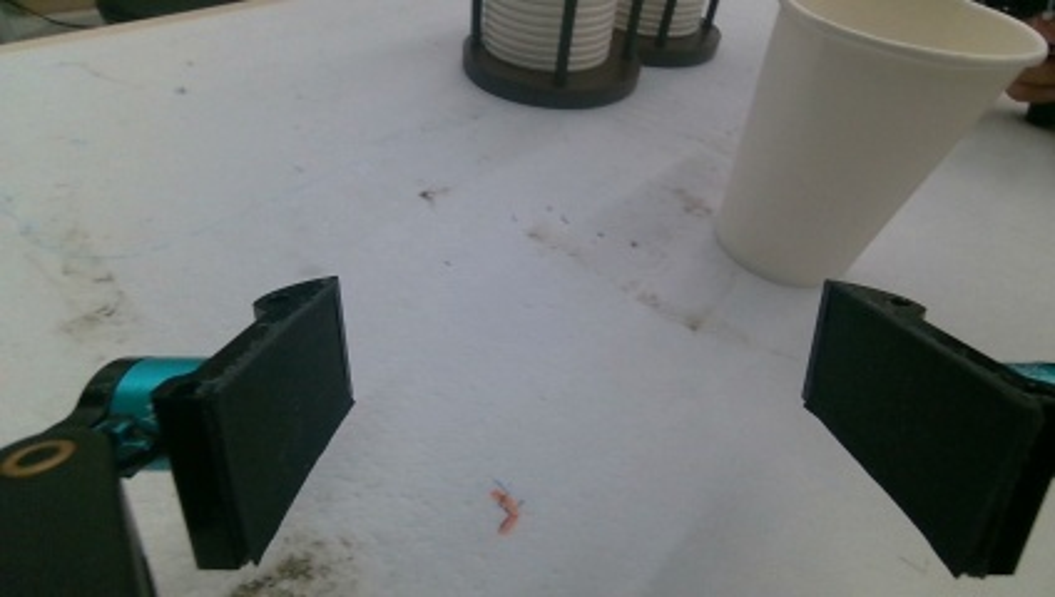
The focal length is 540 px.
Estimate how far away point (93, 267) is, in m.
0.181
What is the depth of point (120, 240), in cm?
19.2
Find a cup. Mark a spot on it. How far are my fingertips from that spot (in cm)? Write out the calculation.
Where the fingertips would meet: pixel (573, 334), depth ≈ 11.4 cm
Cup: pixel (857, 138), depth ≈ 16.2 cm
Ahead = object depth - fingertip depth = 16.2 - 11.4 = 4.8 cm
Right of the fingertips ≈ 9.0 cm
Down from the fingertips ≈ -5.6 cm
Straight-line distance = √(ahead² + right² + down²) = √(4.8² + 9.0² + (-5.6)²) = 11.6 cm
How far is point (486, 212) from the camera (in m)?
0.223
